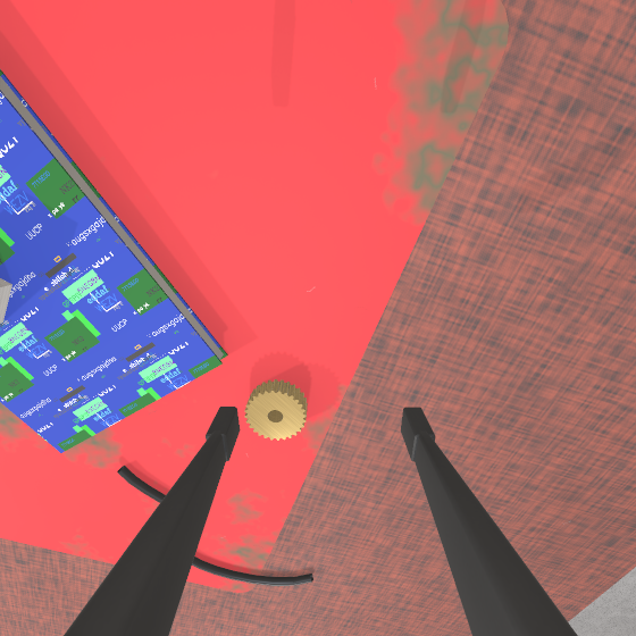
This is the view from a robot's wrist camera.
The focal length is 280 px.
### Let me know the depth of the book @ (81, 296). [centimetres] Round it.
15 centimeters.

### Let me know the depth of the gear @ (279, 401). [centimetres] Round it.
17 centimeters.

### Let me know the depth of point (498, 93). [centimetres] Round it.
12 centimeters.

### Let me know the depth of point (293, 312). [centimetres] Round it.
16 centimeters.

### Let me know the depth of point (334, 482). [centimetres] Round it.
21 centimeters.

